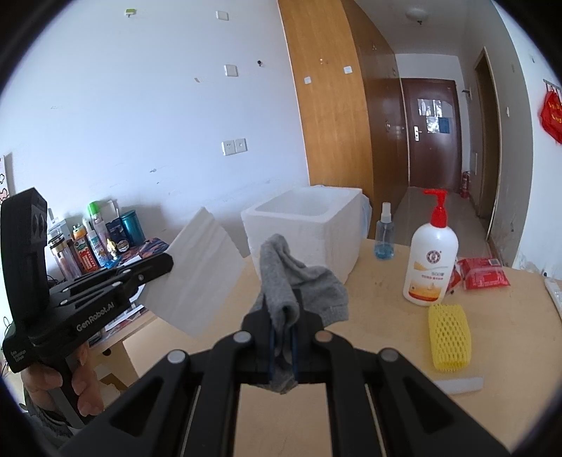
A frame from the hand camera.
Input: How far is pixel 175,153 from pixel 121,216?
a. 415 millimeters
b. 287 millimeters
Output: a
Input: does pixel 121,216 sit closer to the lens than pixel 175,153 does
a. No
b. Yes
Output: b
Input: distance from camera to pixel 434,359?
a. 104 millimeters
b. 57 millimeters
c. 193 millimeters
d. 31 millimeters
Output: c
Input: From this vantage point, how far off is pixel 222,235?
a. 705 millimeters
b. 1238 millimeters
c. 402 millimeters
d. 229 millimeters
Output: d
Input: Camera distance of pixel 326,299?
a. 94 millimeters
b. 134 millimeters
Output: b
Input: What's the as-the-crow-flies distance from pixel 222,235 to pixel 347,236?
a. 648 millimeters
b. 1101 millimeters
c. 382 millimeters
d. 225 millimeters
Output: d
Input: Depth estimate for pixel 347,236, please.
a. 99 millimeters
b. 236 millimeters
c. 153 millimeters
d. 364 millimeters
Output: d
